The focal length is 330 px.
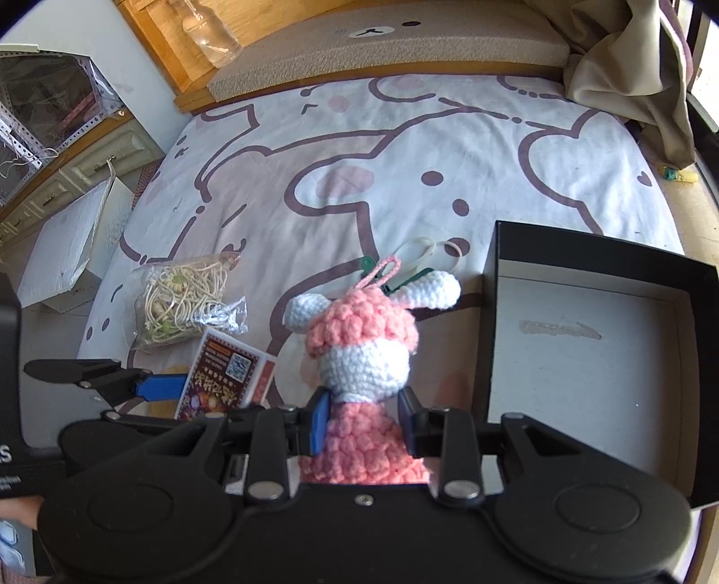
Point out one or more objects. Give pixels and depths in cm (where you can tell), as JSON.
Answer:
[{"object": "glass bottle", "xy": [211, 36]}, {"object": "open black box", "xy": [584, 359], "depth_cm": 20.8}, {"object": "crumpled cloth", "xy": [629, 80]}, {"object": "wooden headboard", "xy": [188, 67], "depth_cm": 41.4}]

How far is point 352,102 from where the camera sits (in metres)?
0.379

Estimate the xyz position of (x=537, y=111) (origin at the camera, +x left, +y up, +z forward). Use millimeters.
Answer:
(-210, 246, 318)

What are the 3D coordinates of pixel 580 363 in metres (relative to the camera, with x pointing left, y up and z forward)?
(-0.157, -0.038, 0.208)

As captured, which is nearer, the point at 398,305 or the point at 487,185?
the point at 398,305

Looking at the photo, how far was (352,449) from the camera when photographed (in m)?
0.115

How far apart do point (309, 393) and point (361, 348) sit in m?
0.128

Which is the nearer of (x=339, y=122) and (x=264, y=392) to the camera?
(x=264, y=392)

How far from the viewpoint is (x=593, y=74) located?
0.276 m

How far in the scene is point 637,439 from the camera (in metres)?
0.175

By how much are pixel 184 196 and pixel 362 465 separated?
0.414m

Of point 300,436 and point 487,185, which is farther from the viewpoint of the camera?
point 487,185

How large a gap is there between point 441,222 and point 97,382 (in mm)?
282

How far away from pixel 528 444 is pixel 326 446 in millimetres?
75

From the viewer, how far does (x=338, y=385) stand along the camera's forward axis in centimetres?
13.1

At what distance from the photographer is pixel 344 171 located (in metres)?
0.320

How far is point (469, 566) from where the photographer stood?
1.48 inches

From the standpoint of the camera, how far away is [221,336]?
214mm
